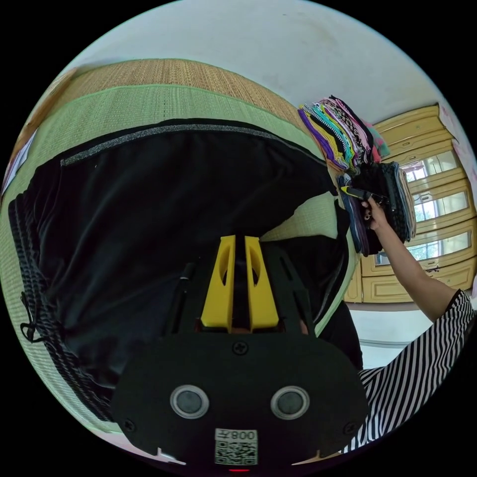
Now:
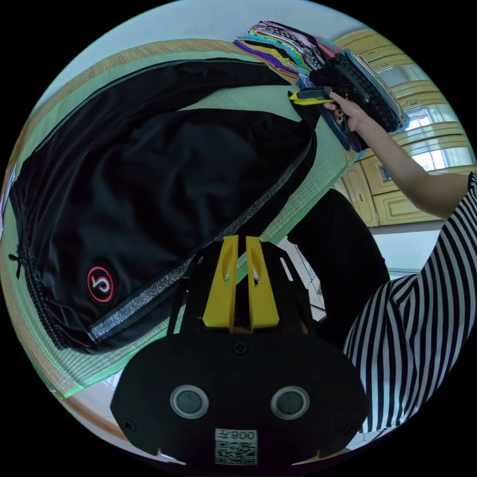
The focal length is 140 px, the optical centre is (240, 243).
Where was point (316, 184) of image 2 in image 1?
[334, 301]
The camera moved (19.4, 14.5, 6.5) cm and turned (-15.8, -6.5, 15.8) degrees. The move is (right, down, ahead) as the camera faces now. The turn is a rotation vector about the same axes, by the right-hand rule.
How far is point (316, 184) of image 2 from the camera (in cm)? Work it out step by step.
In image 1: (334, 301)
Lens distortion: too large to triangulate
Depth ≈ 31.1 cm
